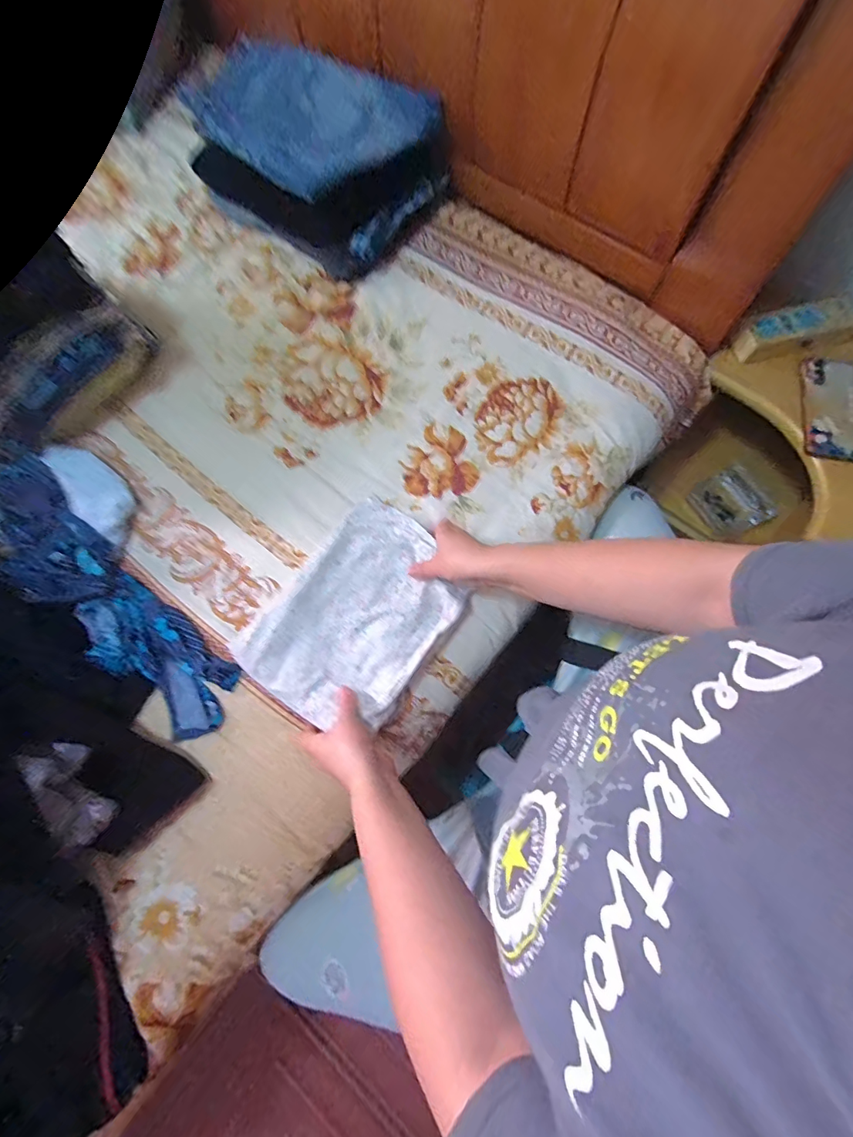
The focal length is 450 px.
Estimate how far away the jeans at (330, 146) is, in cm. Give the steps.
Edge pixels: (190, 77), (419, 221)
Actual size ~ 41.3 cm
Size in the image = sqrt((419 - 190)**2 + (221 - 77)**2) = 271 px
Distance = focal length * actual size / size in the image = 450 * 41.3 / 271 = 68.6 cm
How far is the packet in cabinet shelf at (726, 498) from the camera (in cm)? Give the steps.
Edge pixels: (708, 477), (751, 531)
Actual size ~ 11.8 cm
Size in the image = sqrt((751 - 708)**2 + (531 - 477)**2) = 69 px
Distance = focal length * actual size / size in the image = 450 * 11.8 / 69 = 77.0 cm
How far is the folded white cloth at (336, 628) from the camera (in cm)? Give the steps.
Edge pixels: (435, 542), (287, 709)
Actual size ~ 26.7 cm
Size in the image = sqrt((435 - 287)**2 + (709 - 542)**2) = 223 px
Distance = focal length * actual size / size in the image = 450 * 26.7 / 223 = 53.9 cm
